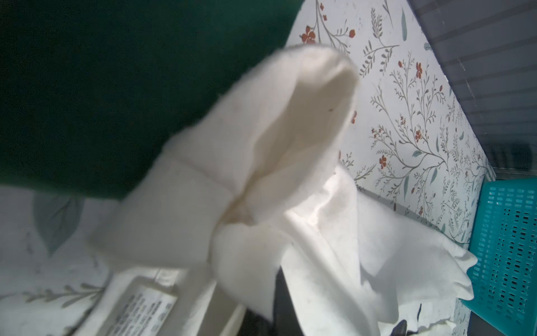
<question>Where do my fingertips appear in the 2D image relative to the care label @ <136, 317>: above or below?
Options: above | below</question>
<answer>above</answer>
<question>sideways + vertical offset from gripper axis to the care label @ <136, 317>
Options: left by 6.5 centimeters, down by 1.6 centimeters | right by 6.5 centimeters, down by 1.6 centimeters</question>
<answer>left by 6.5 centimeters, down by 1.6 centimeters</answer>
